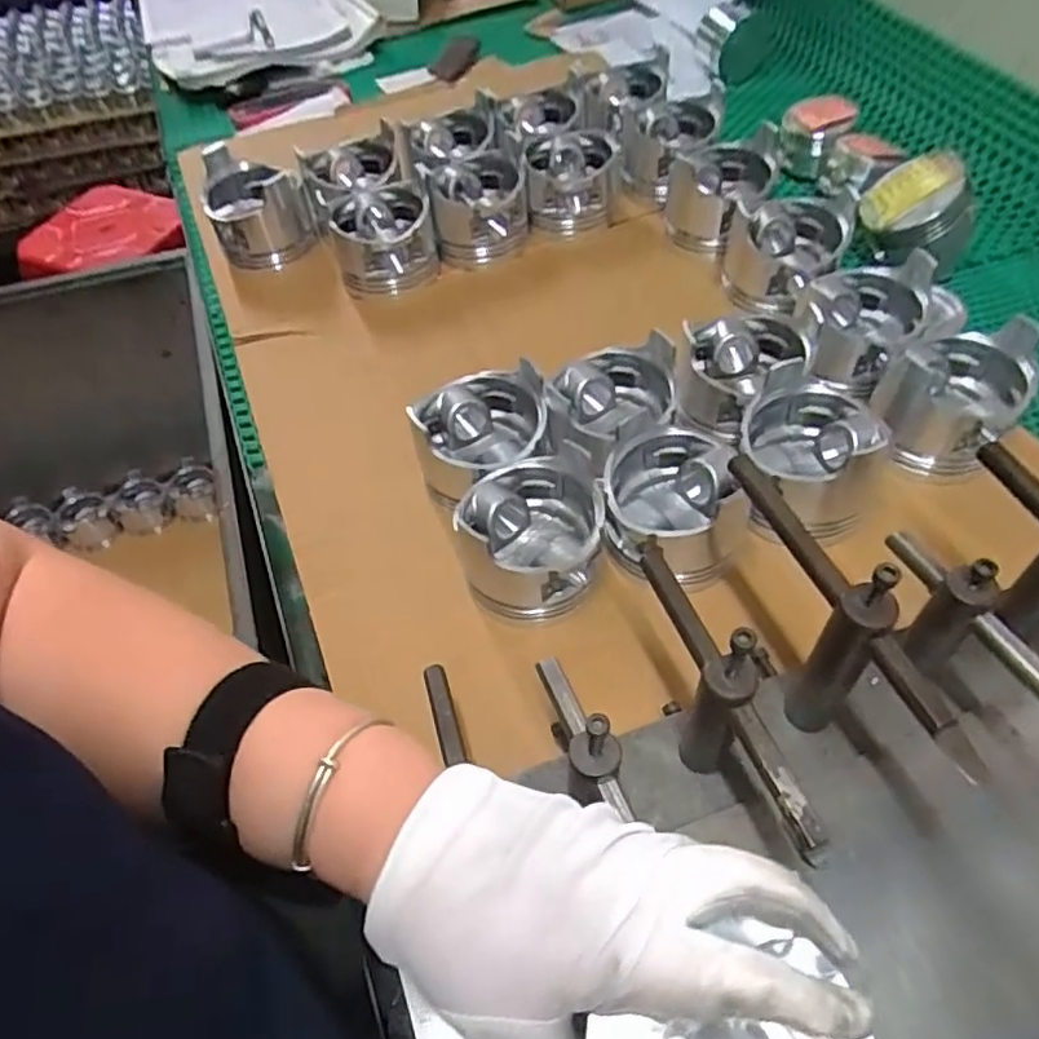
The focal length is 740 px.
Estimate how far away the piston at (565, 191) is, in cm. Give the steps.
Opposite edges: (571, 130), (571, 238)
Real size ≈ 10.4 cm
Size in pixels = 238 − 130 = 108 px
Depth = focal length × real size ÷ size in pixels = 740 × 10.4 ÷ 108 = 71.3 cm
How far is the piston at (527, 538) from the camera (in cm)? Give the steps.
Opposite edges: (533, 457), (533, 621)
Real size ≈ 10.2 cm
Size in pixels = 621 − 457 = 164 px
Depth = focal length × real size ÷ size in pixels = 740 × 10.2 ÷ 164 = 46.0 cm
